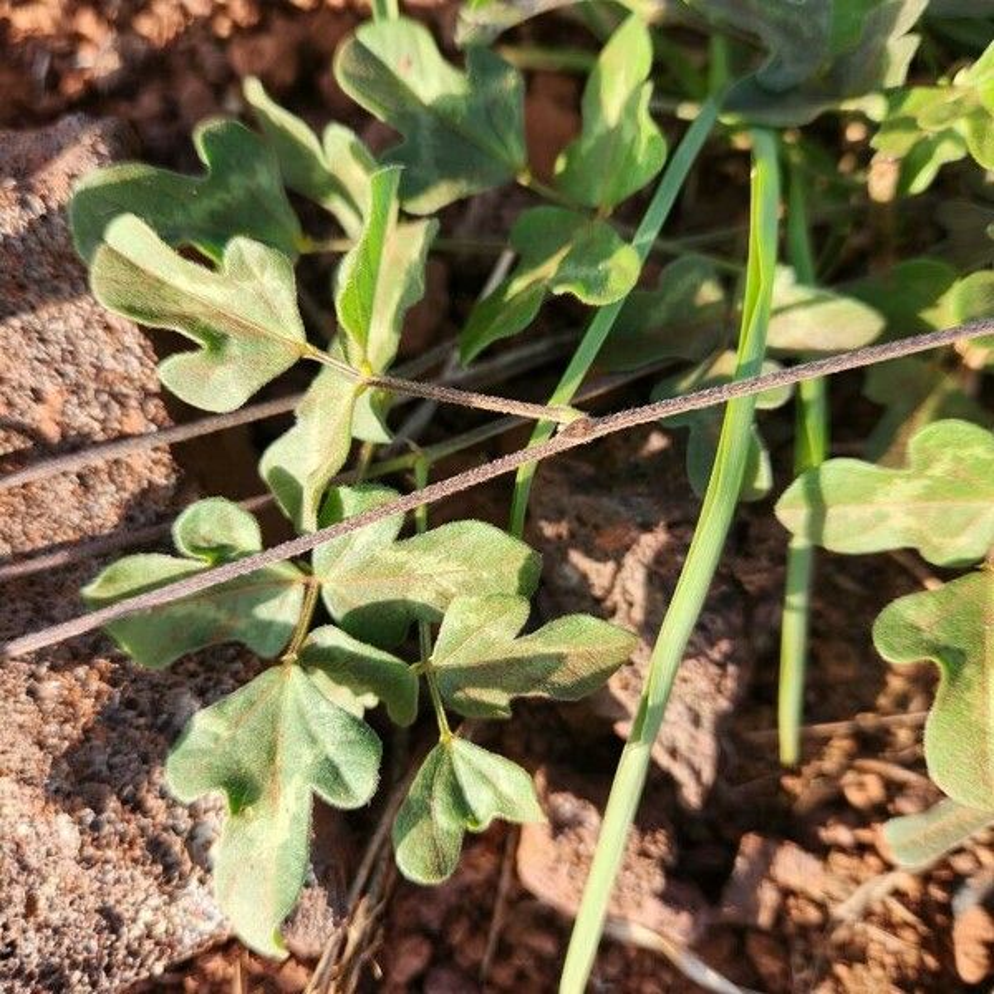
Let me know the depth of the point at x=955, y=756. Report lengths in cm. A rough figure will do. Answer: 25
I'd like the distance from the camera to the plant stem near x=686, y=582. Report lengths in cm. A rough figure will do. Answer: 26
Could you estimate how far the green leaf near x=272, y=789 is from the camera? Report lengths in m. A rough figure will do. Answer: 0.25
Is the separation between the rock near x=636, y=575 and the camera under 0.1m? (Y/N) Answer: N
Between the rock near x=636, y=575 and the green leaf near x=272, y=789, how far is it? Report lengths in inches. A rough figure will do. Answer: 3
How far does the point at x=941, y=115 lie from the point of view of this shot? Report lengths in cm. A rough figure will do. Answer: 26
